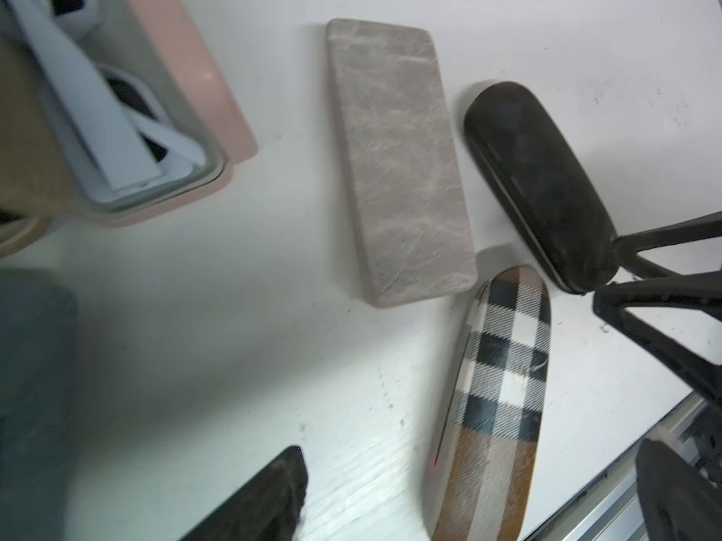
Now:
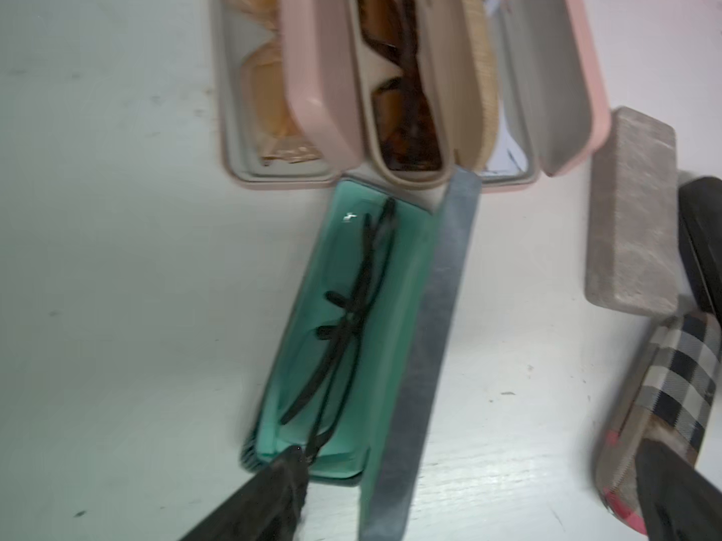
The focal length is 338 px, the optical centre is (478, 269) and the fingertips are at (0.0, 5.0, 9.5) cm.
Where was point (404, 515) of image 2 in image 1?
out of view
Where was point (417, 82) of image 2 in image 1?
out of view
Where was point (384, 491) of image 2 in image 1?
out of view
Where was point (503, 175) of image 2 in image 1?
[163, 183]
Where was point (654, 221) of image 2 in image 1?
[419, 175]
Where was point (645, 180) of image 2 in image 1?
[393, 121]
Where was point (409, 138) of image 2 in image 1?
out of view
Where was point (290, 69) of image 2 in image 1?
out of view
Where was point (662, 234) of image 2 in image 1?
[435, 189]
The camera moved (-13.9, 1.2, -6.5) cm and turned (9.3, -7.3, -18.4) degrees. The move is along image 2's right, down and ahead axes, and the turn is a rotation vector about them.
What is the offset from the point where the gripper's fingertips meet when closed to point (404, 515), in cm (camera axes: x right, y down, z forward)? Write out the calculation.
Same point in image 1: out of view, so can't triangulate
Estimated depth: about 12.8 cm
Right of the camera: about -2.8 cm
Down from the camera: about 8.7 cm
From the fingertips = (right, down, depth) - fingertips = (-2.8, 8.7, 12.8) - (0.0, 5.0, 9.5) = (-2.8, 3.7, 3.3) cm
Between the fingers? no
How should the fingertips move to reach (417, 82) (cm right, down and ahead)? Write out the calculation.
Same point in image 1: out of view, so can't triangulate
Estimated depth: about 23.2 cm
Right of the camera: about -4.2 cm
Down from the camera: about -12.0 cm
From the fingertips = (right, down, depth) - fingertips = (-4.2, -12.0, 23.2) - (0.0, 5.0, 9.5) = (-4.2, -17.0, 13.7) cm
Between the fingers? no
